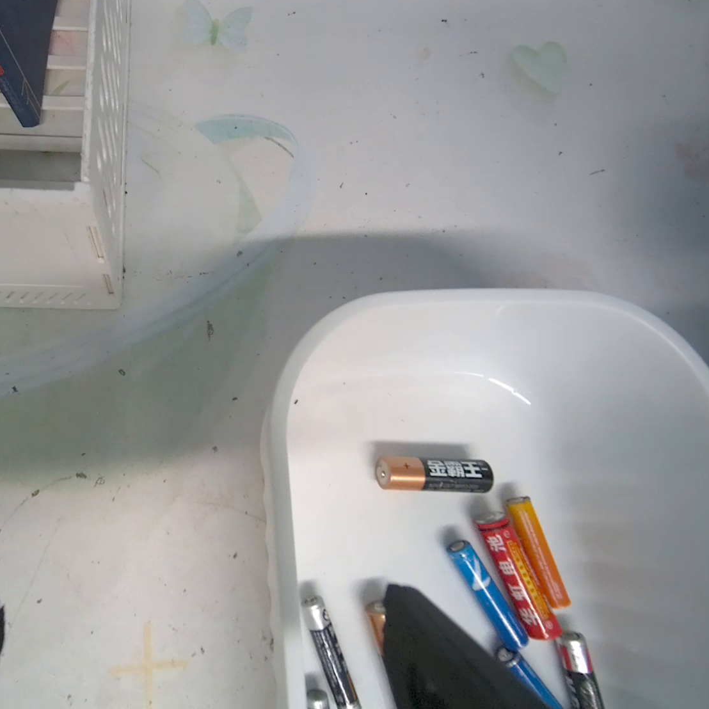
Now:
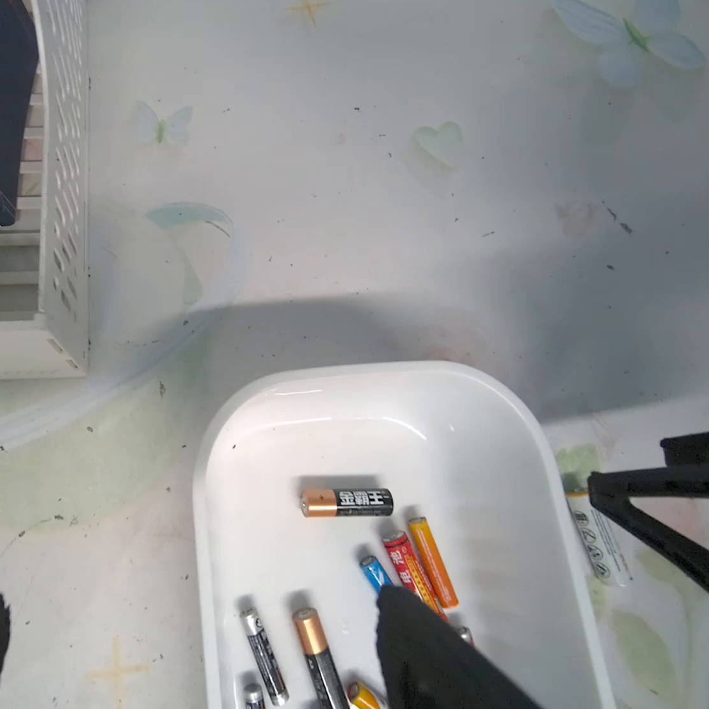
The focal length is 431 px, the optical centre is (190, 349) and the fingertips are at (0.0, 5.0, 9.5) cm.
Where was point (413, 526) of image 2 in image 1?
[513, 507]
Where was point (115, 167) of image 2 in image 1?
[160, 69]
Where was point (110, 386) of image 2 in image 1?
[148, 323]
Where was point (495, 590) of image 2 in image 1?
[617, 588]
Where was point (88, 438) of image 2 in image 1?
[120, 383]
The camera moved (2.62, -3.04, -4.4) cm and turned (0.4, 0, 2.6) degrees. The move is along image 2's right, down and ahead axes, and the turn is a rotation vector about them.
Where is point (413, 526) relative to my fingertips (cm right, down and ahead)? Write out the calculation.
In image 1: (513, 507)
Lens distortion: small
Corrected for the turn = (513, 507) rotated by (-0.4, 0, -2.6) degrees = (521, 496)
Parallax in x = 521 - 413 = 108 px
Pixels from centre = 521 - 190 = 331 px
Depth = (focal length * move right - pixels from centre * move ahead) / parallax = (431 * 2.62 - 331 * (-4.4)) / 108 = (1129.22 - (-1456.4)) / 108 = 2585.62 / 108 = 23.9 cm
Right of the camera: about 12.3 cm
Down from the camera: about 9.2 cm
Offset = (right, down, depth) - fingertips = (12.3, 9.2, 23.9) - (0.0, 5.0, 9.5) = (12.3, 4.2, 14.4) cm
Would closing now pinch that exact spot? no
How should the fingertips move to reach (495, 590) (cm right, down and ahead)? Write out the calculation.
In image 1: (617, 588)
Lens distortion: small
Corrected for the turn = (617, 588) rotated by (-0.4, 0, -2.6) degrees = (629, 572)
Parallax in x = 629 - 495 = 134 px
Pixels from centre = 629 - 190 = 439 px
Depth = (focal length * move right - pixels from centre * move ahead) / parallax = (431 * 2.62 - 439 * (-4.4)) / 134 = (1129.22 - (-1931.6)) / 134 = 3060.82 / 134 = 22.8 cm
Right of the camera: about 16.2 cm
Down from the camera: about 11.9 cm
Offset = (right, down, depth) - fingertips = (16.2, 11.9, 22.8) - (0.0, 5.0, 9.5) = (16.2, 6.9, 13.3) cm
Would closing now pinch that exact spot? no
